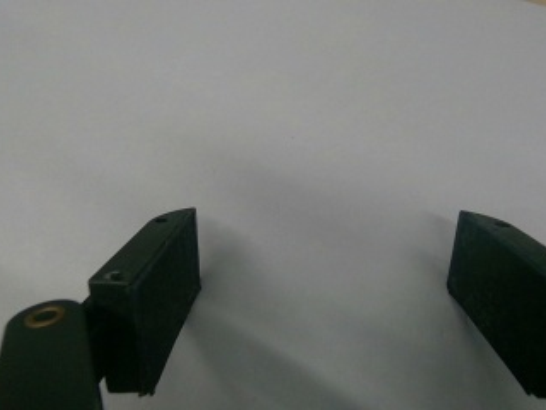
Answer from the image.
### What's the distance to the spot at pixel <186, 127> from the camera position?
~13.4 centimetres

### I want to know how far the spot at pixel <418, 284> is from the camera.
~10.1 centimetres

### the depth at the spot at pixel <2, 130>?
~13.6 centimetres

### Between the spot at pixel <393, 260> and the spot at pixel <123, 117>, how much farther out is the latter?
~3.2 centimetres

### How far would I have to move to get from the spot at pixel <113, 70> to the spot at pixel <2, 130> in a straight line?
~4.5 centimetres

